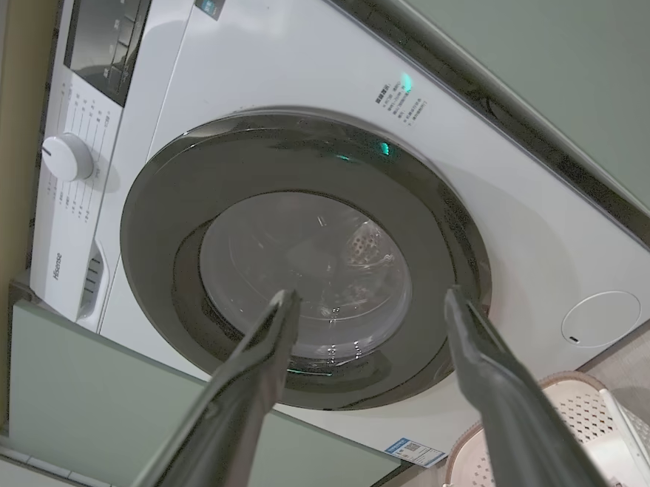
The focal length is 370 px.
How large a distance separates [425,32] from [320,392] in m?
0.530

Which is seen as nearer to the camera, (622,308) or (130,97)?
(130,97)

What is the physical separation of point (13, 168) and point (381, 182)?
44.9 cm

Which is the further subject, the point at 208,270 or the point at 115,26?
the point at 208,270

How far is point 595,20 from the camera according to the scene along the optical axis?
31.2 centimetres

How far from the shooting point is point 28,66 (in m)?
0.419

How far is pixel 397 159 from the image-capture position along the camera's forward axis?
358 millimetres

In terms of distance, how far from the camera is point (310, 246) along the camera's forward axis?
517mm

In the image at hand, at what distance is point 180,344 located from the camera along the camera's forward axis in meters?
0.574

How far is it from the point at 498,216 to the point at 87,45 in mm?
493

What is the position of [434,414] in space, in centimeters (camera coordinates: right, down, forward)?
(20.1, 31.7, 65.0)

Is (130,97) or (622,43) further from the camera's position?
(130,97)

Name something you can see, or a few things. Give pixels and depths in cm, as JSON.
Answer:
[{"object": "door", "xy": [155, 218], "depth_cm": 45.0}]

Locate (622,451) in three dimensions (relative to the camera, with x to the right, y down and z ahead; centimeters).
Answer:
(41.1, 29.1, 44.7)

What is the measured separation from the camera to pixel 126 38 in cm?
38.2

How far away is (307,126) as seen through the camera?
1.156 feet

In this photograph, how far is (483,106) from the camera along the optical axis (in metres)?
0.390

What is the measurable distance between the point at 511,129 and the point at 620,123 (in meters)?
0.115
